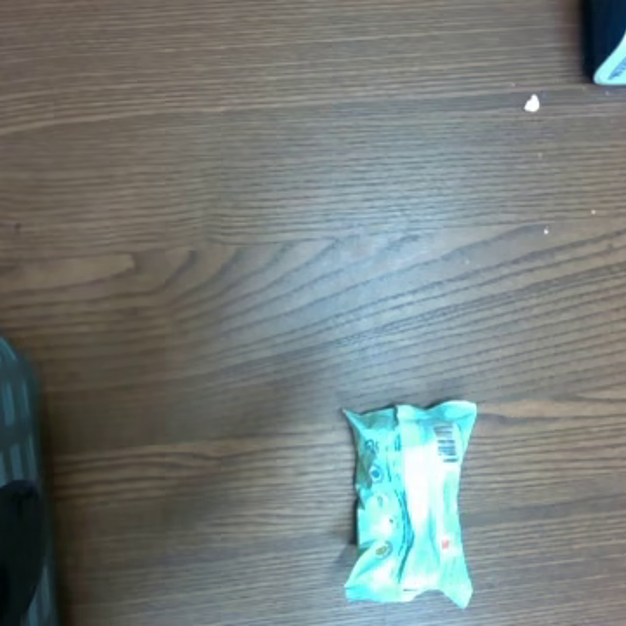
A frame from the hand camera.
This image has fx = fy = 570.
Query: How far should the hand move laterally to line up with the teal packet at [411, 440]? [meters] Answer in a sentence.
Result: The sideways correction needed to align the end effector with the teal packet at [411, 440] is 0.048 meters to the right.
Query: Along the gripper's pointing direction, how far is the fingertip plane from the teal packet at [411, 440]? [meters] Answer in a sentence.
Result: The forward distance from the fingertips along the gripper's pointing direction to the teal packet at [411, 440] is 0.212 meters.
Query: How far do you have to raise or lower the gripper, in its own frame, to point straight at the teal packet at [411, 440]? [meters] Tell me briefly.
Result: Move the gripper 0.154 meters down.
